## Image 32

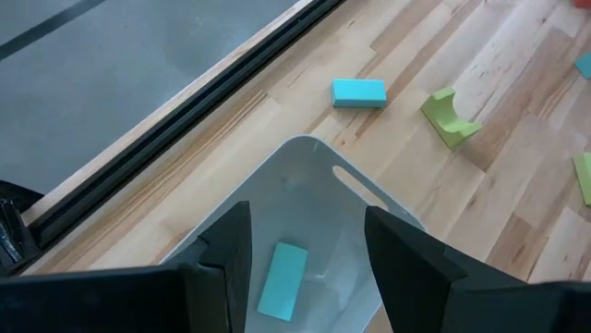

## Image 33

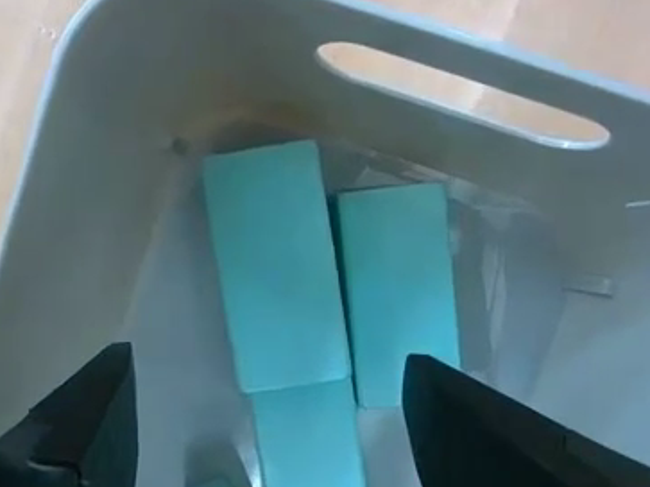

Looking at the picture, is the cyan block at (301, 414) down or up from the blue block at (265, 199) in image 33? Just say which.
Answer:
down
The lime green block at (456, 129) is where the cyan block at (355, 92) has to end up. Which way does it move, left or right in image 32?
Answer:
right
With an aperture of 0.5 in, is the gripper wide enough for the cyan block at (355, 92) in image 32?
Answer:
nope
